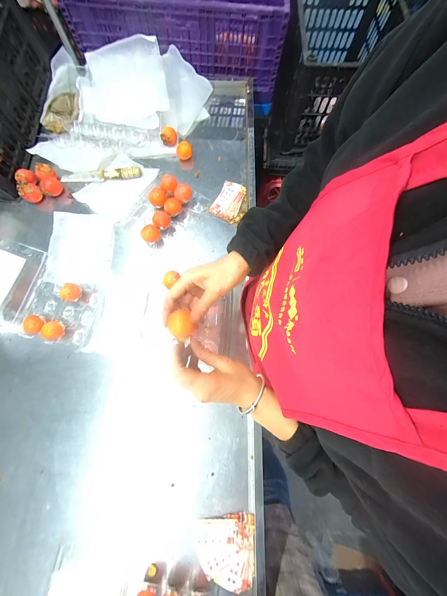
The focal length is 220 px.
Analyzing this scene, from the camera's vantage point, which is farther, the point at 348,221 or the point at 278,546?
the point at 278,546

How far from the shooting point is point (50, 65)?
0.637 metres

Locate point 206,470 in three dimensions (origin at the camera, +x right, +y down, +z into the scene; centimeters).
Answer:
(-3.6, 36.9, 48.0)

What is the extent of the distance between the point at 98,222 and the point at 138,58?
0.385 m

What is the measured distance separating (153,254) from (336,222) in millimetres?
482

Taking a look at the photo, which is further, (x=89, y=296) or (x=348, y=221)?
(x=89, y=296)

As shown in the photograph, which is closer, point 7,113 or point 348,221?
point 348,221

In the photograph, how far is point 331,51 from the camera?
0.964m

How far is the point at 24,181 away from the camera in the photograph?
1.879 feet

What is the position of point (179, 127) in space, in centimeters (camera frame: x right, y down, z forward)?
(-12.6, -48.5, 64.0)

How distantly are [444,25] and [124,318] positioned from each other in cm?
59.1

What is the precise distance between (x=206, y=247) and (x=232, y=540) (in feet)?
2.101

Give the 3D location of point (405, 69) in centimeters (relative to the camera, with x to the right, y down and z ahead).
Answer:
(14.7, -18.5, 18.1)

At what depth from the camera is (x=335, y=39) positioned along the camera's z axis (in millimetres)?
934

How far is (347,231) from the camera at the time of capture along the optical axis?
0.180 meters

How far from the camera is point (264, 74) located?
2.303ft

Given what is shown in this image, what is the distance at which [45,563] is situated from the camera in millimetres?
445

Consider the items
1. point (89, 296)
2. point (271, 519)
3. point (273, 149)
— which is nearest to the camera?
point (89, 296)

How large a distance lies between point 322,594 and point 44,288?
0.893 metres

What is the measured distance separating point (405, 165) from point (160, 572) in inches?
28.67

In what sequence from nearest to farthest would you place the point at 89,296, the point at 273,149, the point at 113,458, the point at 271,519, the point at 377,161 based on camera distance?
the point at 377,161 < the point at 113,458 < the point at 89,296 < the point at 271,519 < the point at 273,149

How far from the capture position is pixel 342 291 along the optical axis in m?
0.171

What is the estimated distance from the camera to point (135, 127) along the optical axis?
0.619 m
